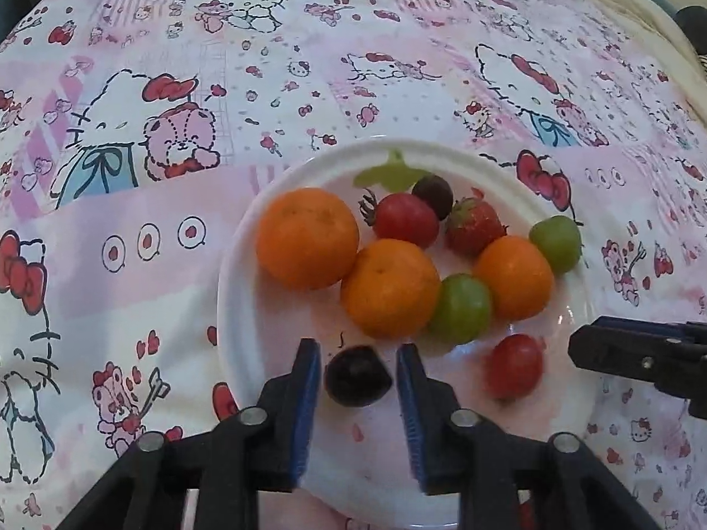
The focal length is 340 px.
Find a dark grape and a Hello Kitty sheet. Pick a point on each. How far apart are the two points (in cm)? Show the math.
Dark grape: at (355, 379), depth: about 13.5 cm
Hello Kitty sheet: at (64, 271), depth: about 12.3 cm
Difference across the image: about 14.9 cm
Depth difference = 13.5 - 12.3 = 1.2 cm
Distance = sqrt(difference across the image^2 + depth difference^2) = sqrt(14.9^2 + 1.2^2) = 14.9 cm
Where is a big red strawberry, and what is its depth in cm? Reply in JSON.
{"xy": [473, 223], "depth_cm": 17.2}
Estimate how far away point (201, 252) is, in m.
0.148
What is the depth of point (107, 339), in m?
0.129
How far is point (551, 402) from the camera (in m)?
0.150
